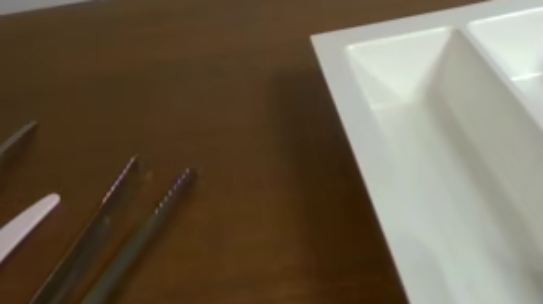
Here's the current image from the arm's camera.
A string stretched from the spot at (415, 220) to the spot at (521, 217) would measure 9 cm.
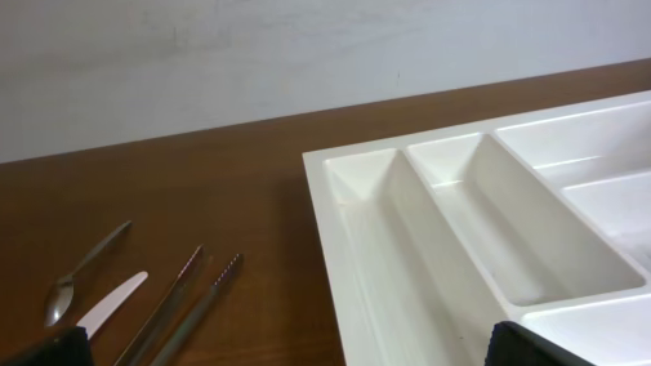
A string stretched from the spot at (329, 106) to the spot at (316, 141) would measure 10 cm.
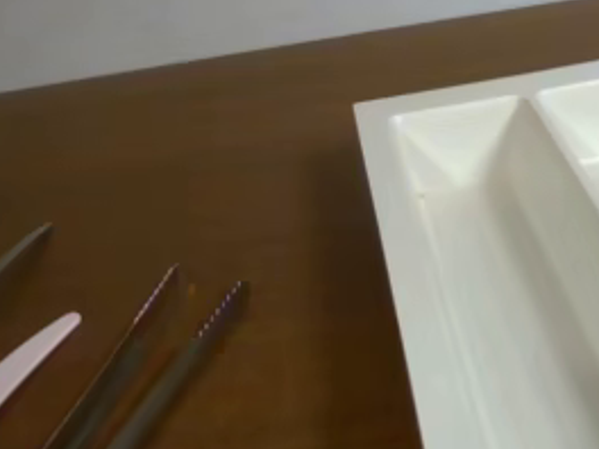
A string stretched from the spot at (557, 1) to the spot at (96, 180) would measure 39 cm.
